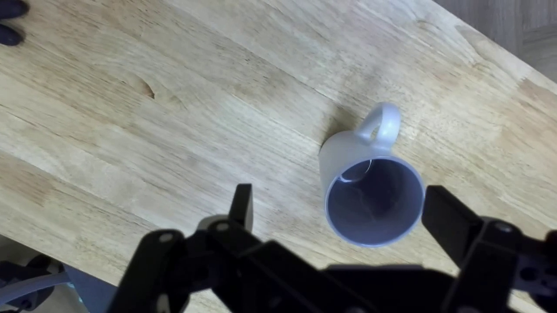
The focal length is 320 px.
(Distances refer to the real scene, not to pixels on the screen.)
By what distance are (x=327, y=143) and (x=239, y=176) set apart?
0.385ft

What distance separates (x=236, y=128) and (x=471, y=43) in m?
0.277

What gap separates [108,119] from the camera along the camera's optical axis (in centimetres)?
38.2

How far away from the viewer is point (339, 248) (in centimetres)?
43.1

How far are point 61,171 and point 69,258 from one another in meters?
0.131

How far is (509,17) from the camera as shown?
1016 mm

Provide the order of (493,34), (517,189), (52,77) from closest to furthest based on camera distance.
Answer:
1. (52,77)
2. (517,189)
3. (493,34)

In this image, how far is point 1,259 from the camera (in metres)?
1.263

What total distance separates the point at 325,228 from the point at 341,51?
222 millimetres

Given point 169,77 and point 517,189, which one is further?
point 517,189

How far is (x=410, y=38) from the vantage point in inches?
13.63

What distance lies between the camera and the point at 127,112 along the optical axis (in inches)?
14.91

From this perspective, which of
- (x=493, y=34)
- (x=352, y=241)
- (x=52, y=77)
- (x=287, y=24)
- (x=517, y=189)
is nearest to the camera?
(x=352, y=241)

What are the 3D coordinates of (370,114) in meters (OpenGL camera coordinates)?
(0.086, 0.041, -0.305)

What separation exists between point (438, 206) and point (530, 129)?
322 mm

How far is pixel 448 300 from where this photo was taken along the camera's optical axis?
0.074m

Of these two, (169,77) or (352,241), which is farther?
(169,77)

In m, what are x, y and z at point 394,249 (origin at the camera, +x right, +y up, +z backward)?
(0.153, -0.123, -0.428)

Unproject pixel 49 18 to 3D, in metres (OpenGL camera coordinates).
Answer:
(-0.252, 0.153, -0.348)

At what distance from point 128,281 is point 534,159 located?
1.501 feet

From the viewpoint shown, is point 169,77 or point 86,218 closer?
point 169,77

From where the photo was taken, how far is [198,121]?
0.380m

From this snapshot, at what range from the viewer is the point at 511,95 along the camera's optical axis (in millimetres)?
362
